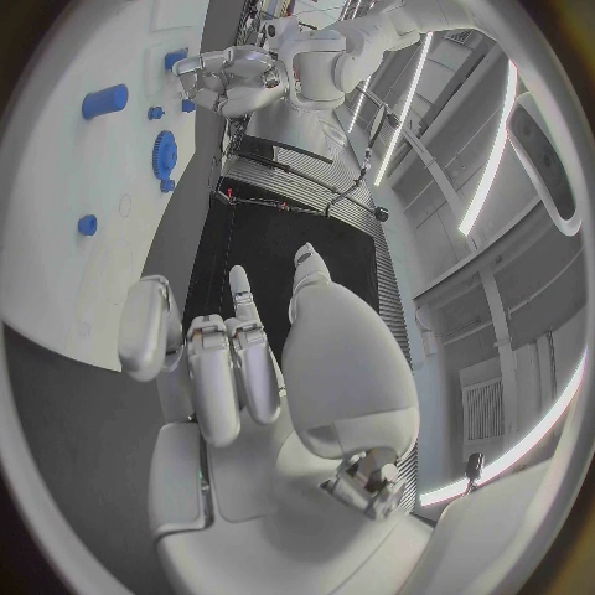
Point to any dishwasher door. I can't spot any dishwasher door.
which one closer to camera, point x=355, y=278 or point x=431, y=316? point x=355, y=278
Please tell me the depth of point x=249, y=210 as seen from the camera. Roughly is fine. around 1.0 m
Locate a gear with one point. x=165, y=154
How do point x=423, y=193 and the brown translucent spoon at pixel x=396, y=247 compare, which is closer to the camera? This photo doesn't show any brown translucent spoon.
